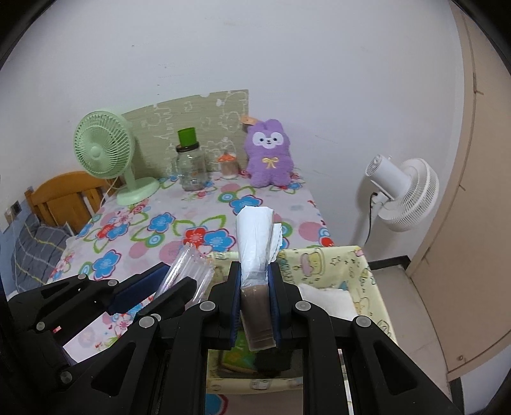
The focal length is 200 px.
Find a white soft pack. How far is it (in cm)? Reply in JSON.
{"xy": [255, 236], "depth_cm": 12.6}
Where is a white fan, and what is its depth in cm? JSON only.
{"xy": [402, 194], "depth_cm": 51.6}
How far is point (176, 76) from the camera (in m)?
0.476
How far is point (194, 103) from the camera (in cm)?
54.1
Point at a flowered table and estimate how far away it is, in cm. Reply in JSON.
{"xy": [179, 223], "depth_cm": 44.9}
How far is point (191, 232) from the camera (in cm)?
41.8
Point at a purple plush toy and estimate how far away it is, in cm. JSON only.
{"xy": [270, 156], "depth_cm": 53.3}
